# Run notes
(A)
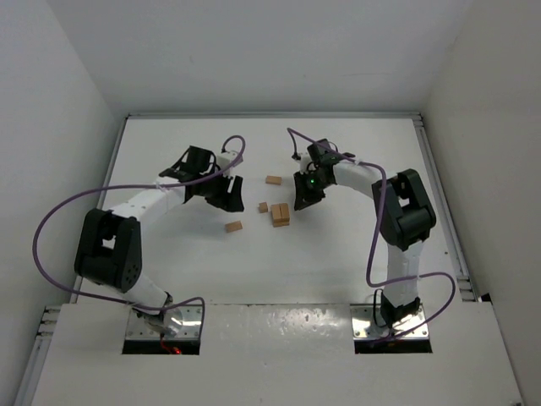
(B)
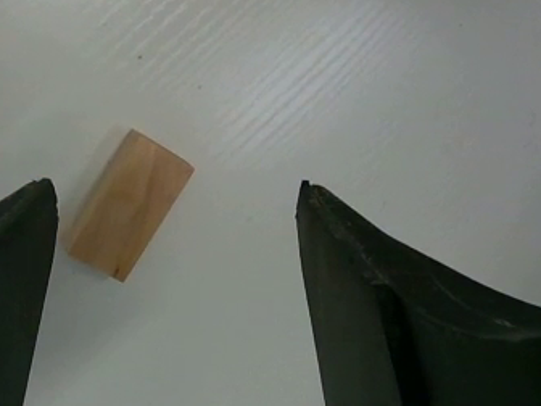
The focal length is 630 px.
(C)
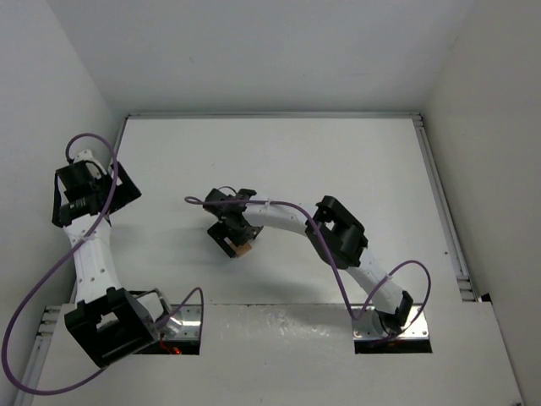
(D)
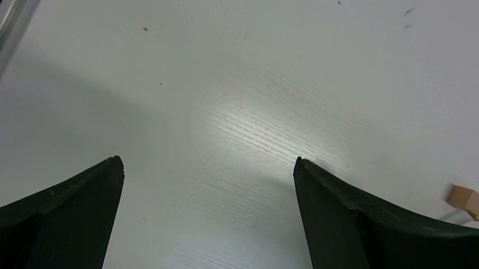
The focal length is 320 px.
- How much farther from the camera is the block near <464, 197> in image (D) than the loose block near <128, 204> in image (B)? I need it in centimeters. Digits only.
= 16.6
